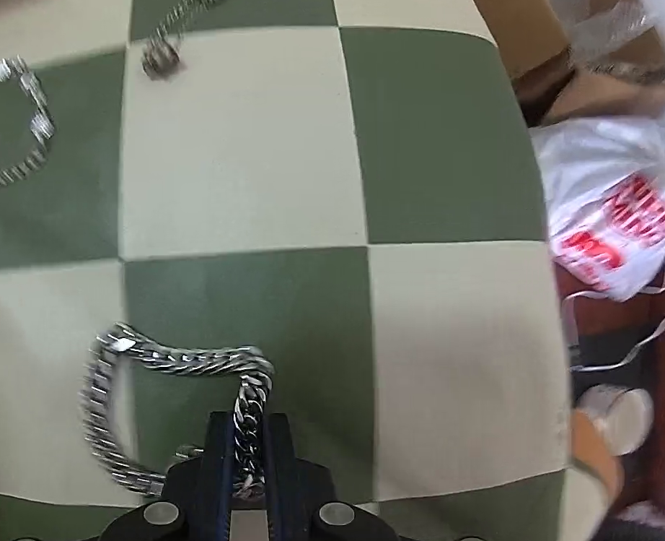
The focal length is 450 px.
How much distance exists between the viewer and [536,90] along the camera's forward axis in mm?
526

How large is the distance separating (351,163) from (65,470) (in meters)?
0.132

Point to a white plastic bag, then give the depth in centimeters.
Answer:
[619, 211], 44.3 centimeters

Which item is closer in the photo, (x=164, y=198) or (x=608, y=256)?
(x=164, y=198)

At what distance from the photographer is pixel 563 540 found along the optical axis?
139 mm

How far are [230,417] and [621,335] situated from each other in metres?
0.684

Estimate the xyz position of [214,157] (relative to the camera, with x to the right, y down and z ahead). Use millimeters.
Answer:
(-34, -35, 128)

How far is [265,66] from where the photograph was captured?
13.4cm

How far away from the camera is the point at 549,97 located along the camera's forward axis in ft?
1.701

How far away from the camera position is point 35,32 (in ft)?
0.412

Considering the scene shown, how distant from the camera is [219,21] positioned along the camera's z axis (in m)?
0.134

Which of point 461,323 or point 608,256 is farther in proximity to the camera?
point 608,256

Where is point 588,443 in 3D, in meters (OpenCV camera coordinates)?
(0.127, 0.076, 0.176)

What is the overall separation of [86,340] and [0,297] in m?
0.036

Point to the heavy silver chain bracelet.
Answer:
(122,399)

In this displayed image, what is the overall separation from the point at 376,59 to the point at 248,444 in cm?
12.8

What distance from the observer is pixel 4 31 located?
124 millimetres

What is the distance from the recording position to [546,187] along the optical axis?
1.672 ft
